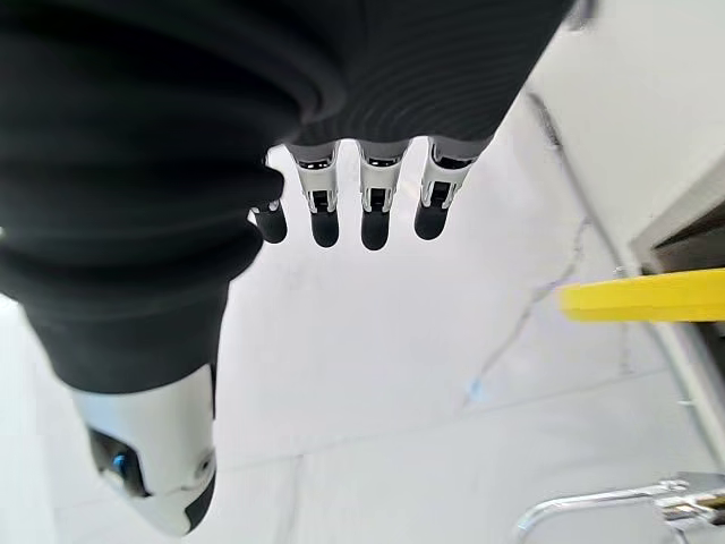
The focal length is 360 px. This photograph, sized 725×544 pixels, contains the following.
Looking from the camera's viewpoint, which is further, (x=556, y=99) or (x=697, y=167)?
(x=556, y=99)

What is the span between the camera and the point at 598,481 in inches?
21.73

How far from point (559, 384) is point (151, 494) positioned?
0.652 m

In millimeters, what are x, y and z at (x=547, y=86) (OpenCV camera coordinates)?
(331, -334, 584)

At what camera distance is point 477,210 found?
66.8 cm

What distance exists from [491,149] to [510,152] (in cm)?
3.5

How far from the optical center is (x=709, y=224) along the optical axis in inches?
10.83

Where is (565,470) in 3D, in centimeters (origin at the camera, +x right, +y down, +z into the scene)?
(35.3, 28.7, 57.3)

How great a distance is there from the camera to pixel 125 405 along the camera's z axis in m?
0.064

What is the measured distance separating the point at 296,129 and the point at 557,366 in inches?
25.69

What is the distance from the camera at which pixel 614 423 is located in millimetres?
549

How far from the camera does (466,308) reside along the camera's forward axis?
0.662 metres

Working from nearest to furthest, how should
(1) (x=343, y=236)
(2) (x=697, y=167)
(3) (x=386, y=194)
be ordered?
1. (3) (x=386, y=194)
2. (2) (x=697, y=167)
3. (1) (x=343, y=236)

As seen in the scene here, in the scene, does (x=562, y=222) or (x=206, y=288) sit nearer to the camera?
(x=206, y=288)

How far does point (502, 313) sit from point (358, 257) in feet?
0.991

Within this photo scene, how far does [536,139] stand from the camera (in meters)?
0.632

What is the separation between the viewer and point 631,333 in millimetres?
547

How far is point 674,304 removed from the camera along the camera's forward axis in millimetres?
241

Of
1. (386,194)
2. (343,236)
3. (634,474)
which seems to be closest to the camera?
(386,194)

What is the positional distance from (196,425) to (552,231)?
66.9cm

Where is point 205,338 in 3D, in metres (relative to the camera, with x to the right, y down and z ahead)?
(-0.026, 0.009, 0.066)

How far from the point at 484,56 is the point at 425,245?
0.654 metres

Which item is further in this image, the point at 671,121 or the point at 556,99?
the point at 556,99
